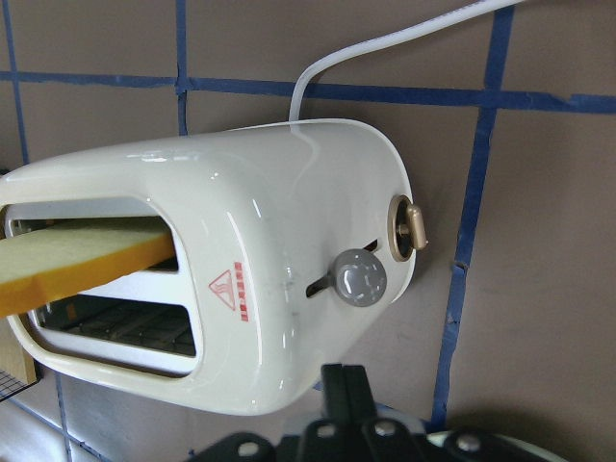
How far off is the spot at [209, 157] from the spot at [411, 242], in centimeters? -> It's about 13.4 cm.
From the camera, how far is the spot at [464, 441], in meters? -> Roughly 0.105 m from the viewpoint.
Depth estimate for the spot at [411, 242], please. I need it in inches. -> Looks like 10.3 in.
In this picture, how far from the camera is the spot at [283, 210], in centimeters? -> About 17.9 cm from the camera.
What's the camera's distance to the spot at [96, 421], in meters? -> Approximately 0.571 m.
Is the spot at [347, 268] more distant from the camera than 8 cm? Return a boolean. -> True
